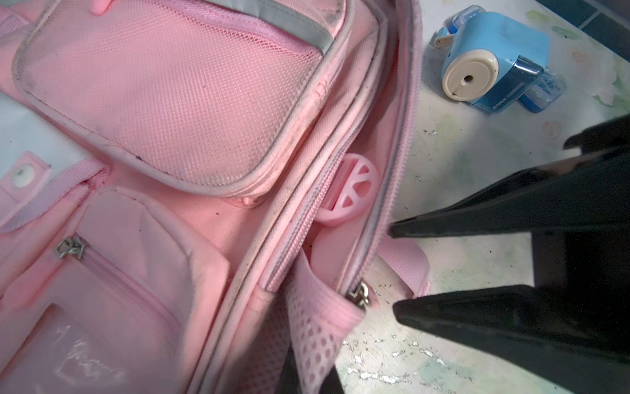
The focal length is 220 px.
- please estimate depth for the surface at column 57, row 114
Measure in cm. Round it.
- about 13 centimeters
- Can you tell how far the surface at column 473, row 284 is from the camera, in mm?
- about 208 millimeters
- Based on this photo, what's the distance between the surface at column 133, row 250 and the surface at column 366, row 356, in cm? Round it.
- about 18 centimeters
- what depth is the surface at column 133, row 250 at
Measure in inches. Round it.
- about 4 inches
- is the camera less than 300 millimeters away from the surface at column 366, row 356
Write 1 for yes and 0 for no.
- 1
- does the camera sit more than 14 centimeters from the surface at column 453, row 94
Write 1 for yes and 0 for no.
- 1
